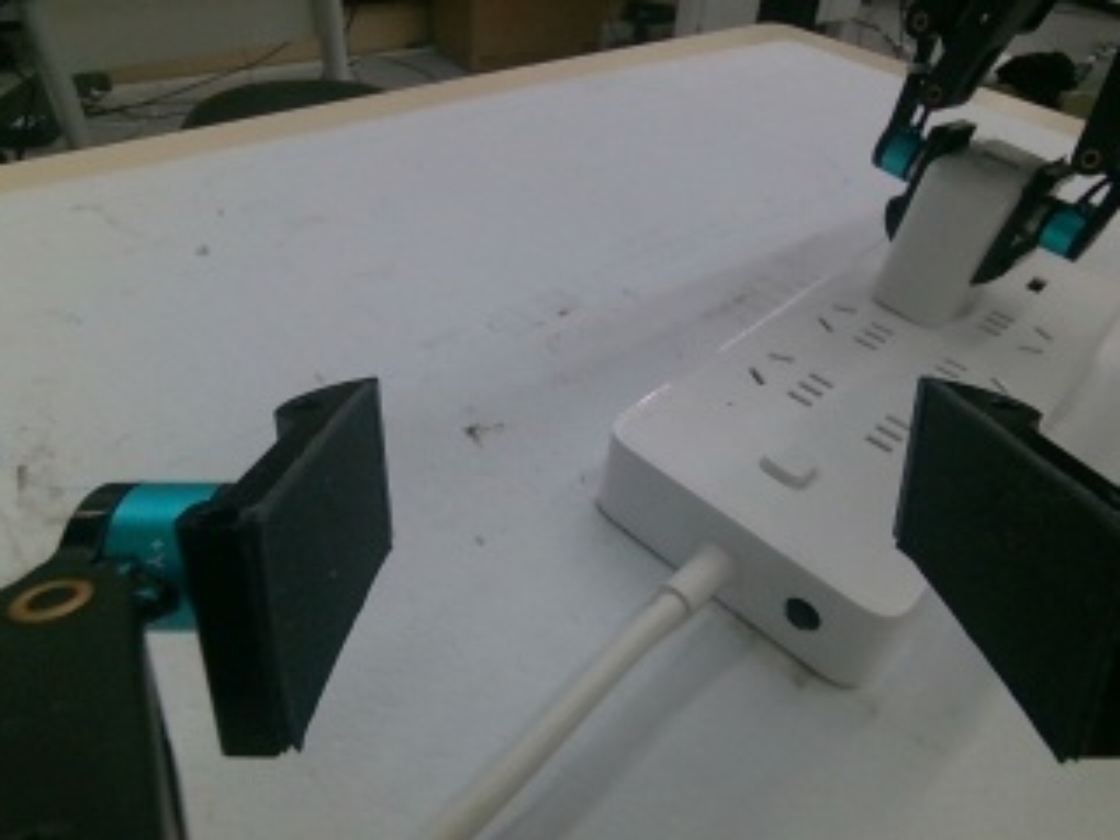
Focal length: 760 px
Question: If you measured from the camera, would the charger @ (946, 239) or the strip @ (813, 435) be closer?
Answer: The strip

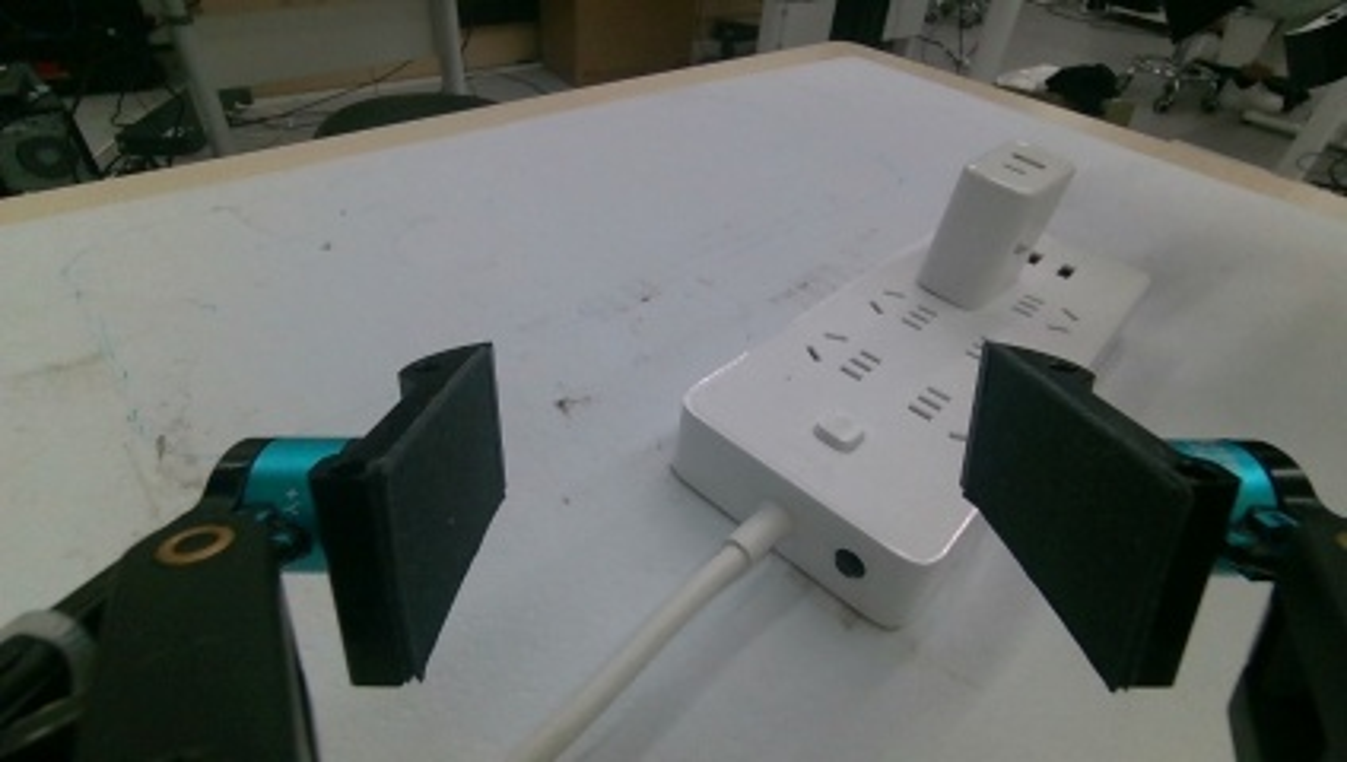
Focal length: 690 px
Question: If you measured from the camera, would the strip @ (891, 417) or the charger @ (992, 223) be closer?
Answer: The strip

